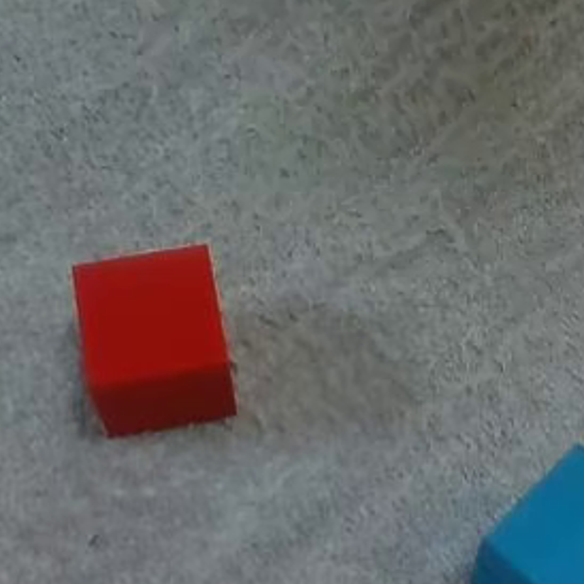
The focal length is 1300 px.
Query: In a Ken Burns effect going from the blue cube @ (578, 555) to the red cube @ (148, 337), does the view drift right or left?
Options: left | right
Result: left
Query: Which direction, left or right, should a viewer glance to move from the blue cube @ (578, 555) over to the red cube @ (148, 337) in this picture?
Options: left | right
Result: left
